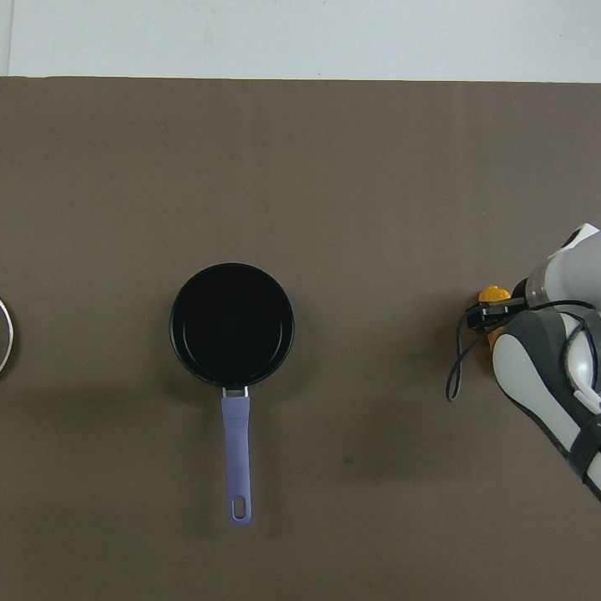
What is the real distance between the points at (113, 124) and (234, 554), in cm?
68.6
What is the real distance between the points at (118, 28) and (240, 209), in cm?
36.7
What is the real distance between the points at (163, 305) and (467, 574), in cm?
59.6
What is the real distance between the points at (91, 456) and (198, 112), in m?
0.562
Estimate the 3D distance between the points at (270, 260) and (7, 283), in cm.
40.5
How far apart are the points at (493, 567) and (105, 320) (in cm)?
67.6
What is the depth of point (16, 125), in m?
0.921
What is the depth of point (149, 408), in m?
0.856
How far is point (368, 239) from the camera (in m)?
0.896
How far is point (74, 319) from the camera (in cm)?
87.4
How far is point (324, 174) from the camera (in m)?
0.913
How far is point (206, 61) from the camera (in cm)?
93.7
